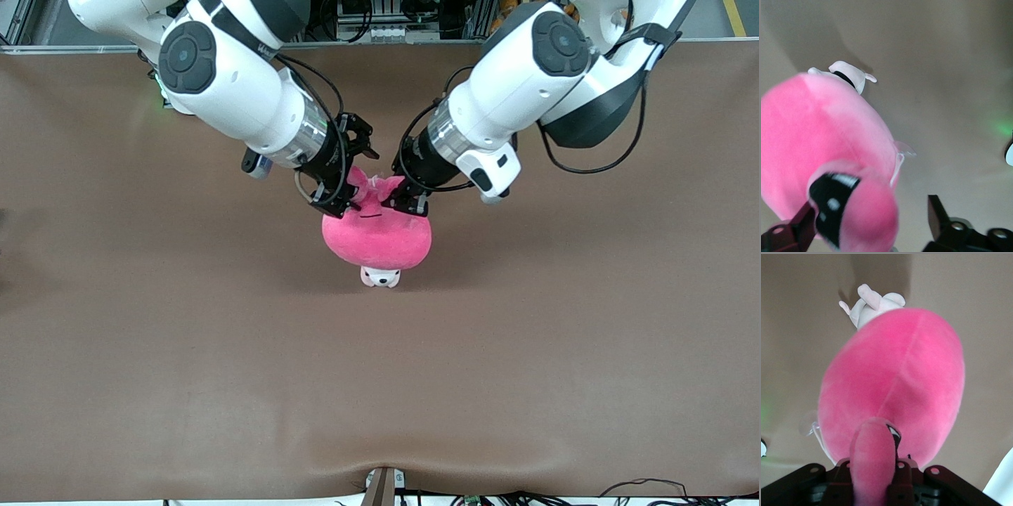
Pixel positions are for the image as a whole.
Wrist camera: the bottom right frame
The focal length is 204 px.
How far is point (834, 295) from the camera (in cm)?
42.9
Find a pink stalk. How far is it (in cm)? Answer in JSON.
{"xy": [872, 459], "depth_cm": 10.4}
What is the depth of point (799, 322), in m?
0.467
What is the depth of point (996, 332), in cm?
47.9
